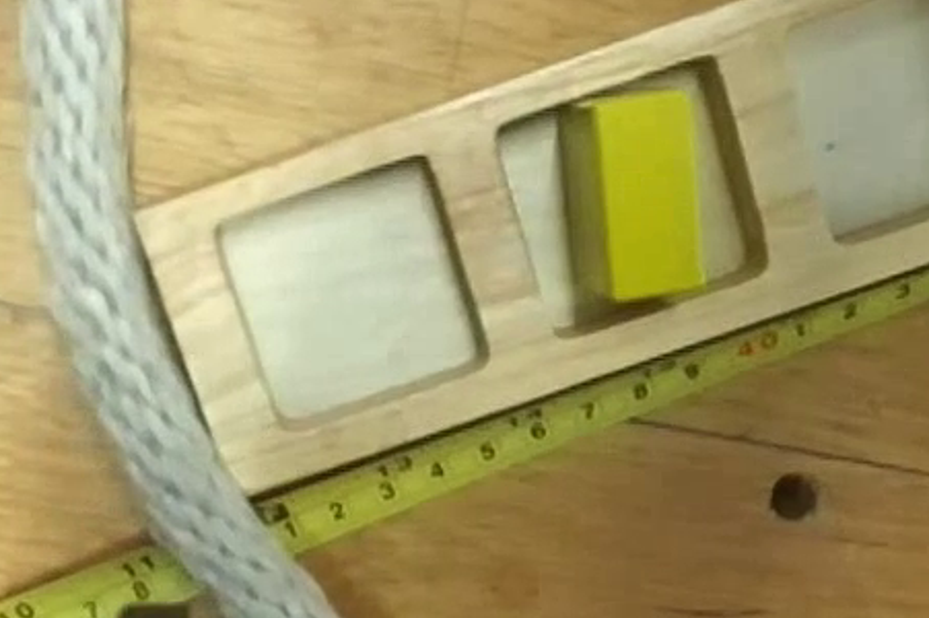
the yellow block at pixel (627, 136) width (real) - 2.1 cm
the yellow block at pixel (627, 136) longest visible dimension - 3.2 cm
